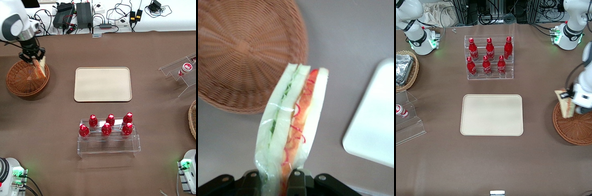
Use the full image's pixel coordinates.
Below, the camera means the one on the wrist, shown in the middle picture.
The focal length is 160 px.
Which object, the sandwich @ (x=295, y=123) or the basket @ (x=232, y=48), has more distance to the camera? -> basket
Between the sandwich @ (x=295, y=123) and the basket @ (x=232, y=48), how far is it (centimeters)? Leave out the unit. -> 32.2
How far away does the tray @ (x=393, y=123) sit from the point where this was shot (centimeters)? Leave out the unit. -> 41.3
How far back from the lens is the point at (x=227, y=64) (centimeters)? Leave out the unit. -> 38.7
